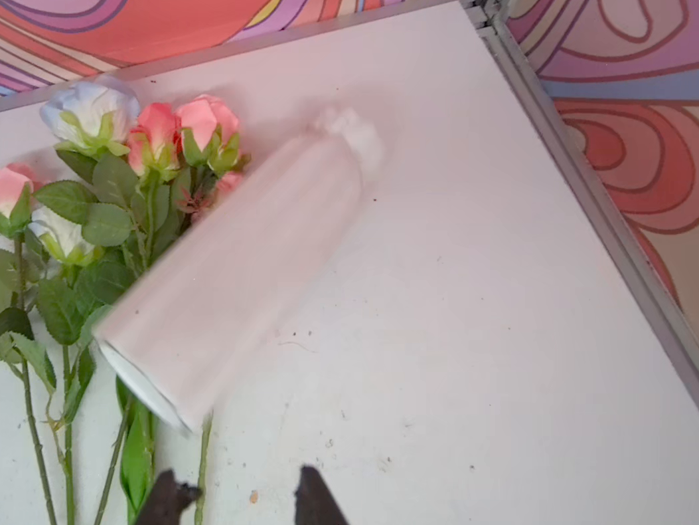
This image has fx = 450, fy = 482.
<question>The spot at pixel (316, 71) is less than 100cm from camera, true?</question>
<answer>yes</answer>
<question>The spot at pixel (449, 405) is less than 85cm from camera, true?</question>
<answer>yes</answer>
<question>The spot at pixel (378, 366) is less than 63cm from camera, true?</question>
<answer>yes</answer>
